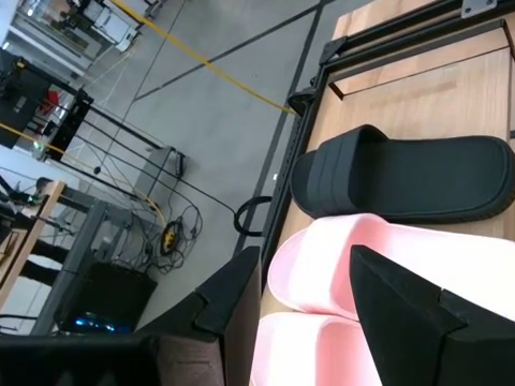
Query: How far forward until the jaws are level with the pink slides seen at (460, 266) in mm?
Result: 129
Query: What planar nudge makes the fingers point straight at the pink slides seen at (460, 266) in mm?
Result: right: 132, down: 82
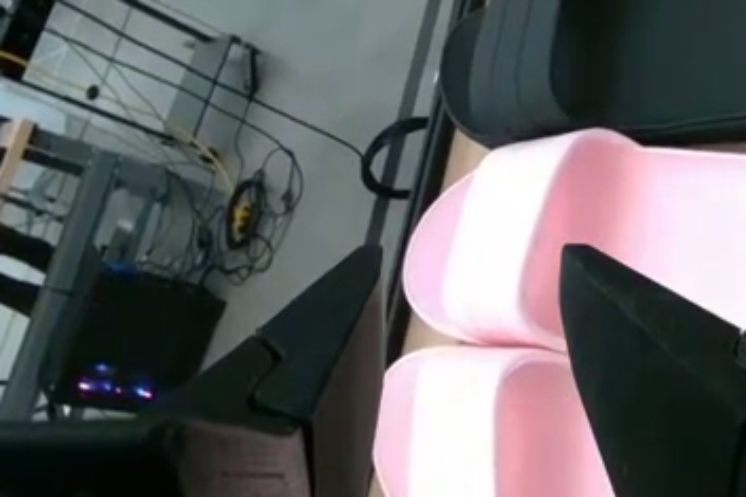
Query: How far forward until the jaws are level with the pink slide seen at (715, 259) in mm?
Result: 126
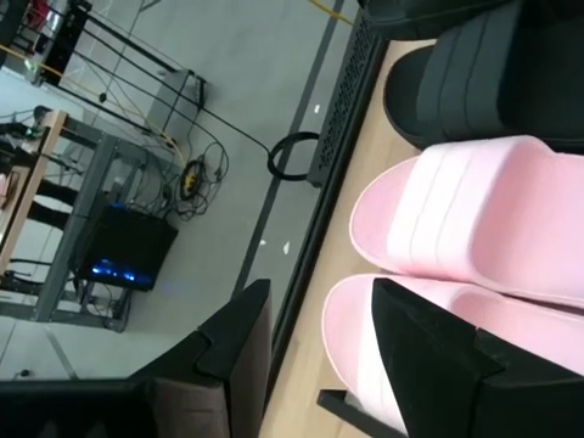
Query: How far forward until the jaws are level with the outer pink slide seen at (546, 335) in mm?
Result: 80
